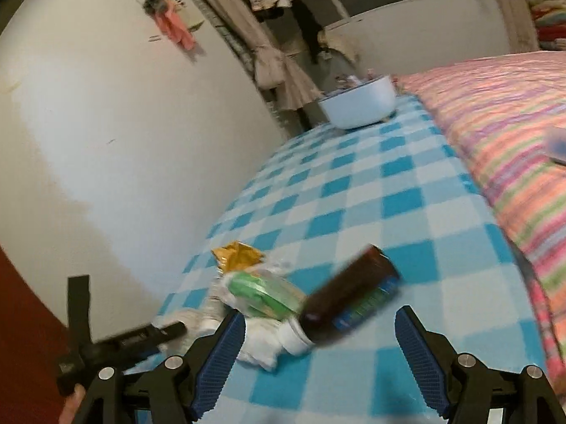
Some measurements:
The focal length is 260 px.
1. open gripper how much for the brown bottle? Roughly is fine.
My estimate is 2 in.
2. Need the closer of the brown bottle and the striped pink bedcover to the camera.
Going with the brown bottle.
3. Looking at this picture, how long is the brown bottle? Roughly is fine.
I make the brown bottle about 4 in.
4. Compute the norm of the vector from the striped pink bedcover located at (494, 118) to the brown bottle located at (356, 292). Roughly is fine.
About 18 in apart.
